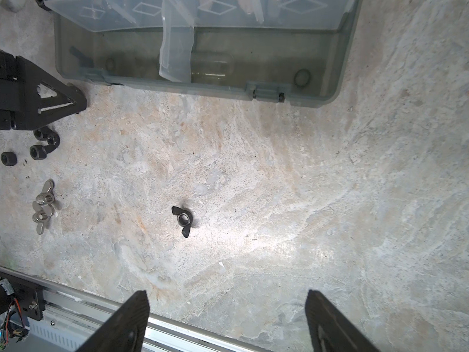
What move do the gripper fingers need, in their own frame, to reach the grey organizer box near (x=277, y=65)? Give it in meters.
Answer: Right by 0.054 metres, then up by 0.103 metres, then forward by 0.167 metres.
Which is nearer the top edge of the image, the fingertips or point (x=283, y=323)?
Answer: The fingertips.
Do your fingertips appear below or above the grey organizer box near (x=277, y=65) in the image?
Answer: Below.
